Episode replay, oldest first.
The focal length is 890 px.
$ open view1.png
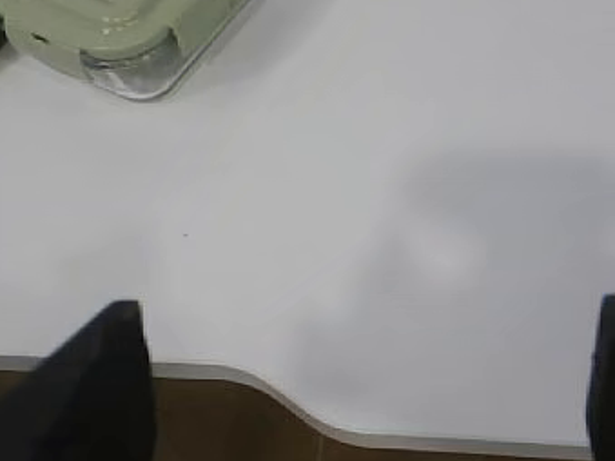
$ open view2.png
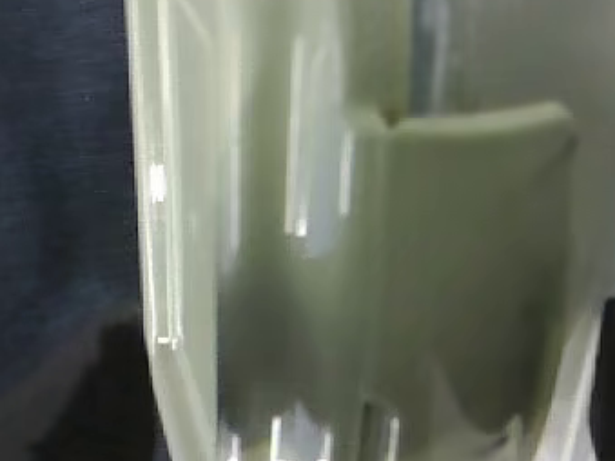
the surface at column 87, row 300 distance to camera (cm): 33.1
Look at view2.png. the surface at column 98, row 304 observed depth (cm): 33.2
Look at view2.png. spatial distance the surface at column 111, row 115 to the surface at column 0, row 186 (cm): 4.5
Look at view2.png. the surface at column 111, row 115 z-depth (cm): 33.0
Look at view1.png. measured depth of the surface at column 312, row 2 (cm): 46.9
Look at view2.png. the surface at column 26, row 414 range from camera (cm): 9.4
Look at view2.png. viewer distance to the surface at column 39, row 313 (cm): 32.7
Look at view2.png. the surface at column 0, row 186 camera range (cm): 32.3
